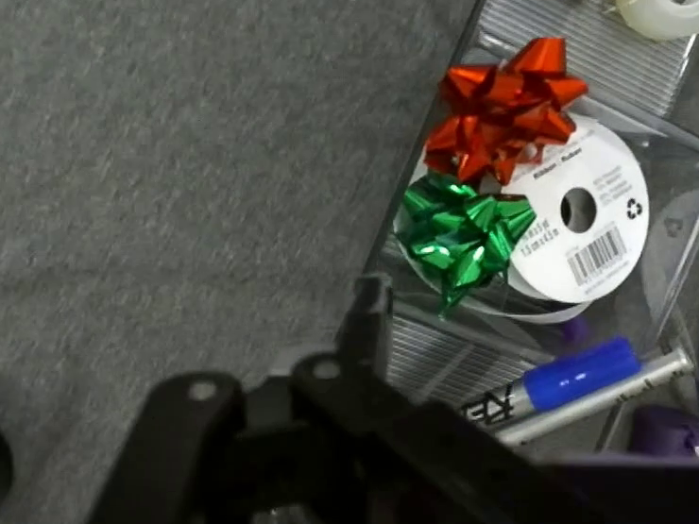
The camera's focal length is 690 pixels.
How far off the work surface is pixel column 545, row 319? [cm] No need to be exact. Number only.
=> 3
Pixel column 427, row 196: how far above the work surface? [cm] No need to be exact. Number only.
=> 3
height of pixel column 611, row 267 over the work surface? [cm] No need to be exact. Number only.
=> 3
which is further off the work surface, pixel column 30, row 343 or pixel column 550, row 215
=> pixel column 550, row 215
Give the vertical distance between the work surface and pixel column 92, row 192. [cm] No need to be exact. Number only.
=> 0
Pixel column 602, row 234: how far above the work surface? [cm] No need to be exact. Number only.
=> 3
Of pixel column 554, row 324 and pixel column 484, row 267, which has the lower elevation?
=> pixel column 554, row 324
